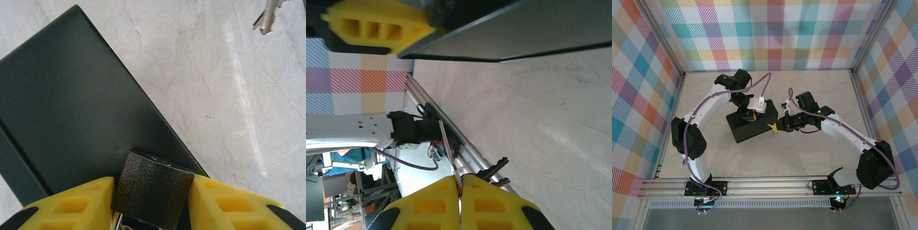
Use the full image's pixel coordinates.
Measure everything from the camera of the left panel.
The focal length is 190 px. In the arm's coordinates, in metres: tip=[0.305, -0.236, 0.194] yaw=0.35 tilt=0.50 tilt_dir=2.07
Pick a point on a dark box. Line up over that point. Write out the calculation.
Dark box: pixel (72, 105)
Spot straight below the gripper: (151, 186)
Offset right in the picture ~ -0.042 m
Offset up in the picture ~ 0.041 m
Picture right, in the arm's axes = (cos(yaw), sin(yaw)) = (cos(0.35), sin(0.35)) = (0.939, 0.343)
Picture up, in the arm's axes = (-sin(yaw), cos(yaw)) = (-0.343, 0.939)
Move = offset right * picture right + offset up * picture up = -0.042 * (0.939, 0.343) + 0.041 * (-0.343, 0.939) = (-0.054, 0.024) m
Goal = tip + move = (0.305, -0.236) + (-0.054, 0.024) = (0.251, -0.212) m
Distance to move = sqrt((-0.054)**2 + 0.024**2) = 0.059 m
Lined up already (within 0.02 m)? 0.059 >= 0.02, so no
